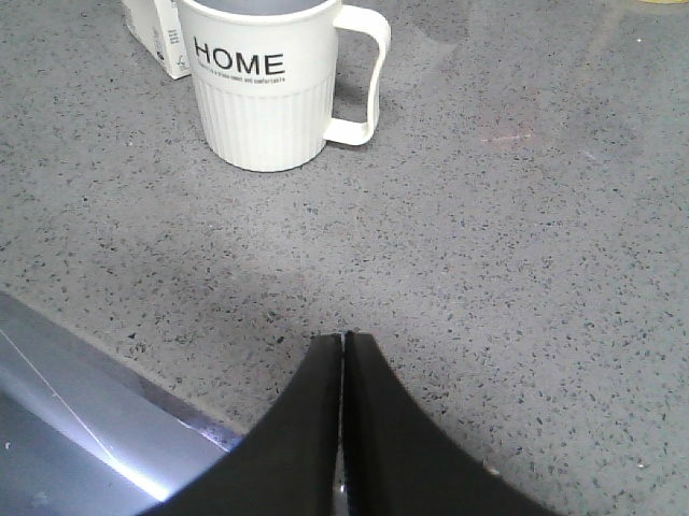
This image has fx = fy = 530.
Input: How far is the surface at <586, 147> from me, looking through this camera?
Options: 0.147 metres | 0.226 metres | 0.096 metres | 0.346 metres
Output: 0.346 metres
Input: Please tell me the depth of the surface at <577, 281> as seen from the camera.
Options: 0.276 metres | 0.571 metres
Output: 0.276 metres
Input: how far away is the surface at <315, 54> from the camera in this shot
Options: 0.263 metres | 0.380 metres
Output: 0.263 metres
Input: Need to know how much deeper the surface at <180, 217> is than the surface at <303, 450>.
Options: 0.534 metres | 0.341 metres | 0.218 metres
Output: 0.218 metres
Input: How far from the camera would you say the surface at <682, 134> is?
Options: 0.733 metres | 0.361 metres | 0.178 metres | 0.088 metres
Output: 0.361 metres
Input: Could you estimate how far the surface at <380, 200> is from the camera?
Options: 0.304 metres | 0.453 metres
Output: 0.304 metres
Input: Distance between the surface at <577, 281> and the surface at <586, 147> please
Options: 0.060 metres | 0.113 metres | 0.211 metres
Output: 0.113 metres
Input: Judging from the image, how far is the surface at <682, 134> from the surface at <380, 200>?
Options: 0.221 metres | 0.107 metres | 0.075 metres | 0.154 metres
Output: 0.221 metres
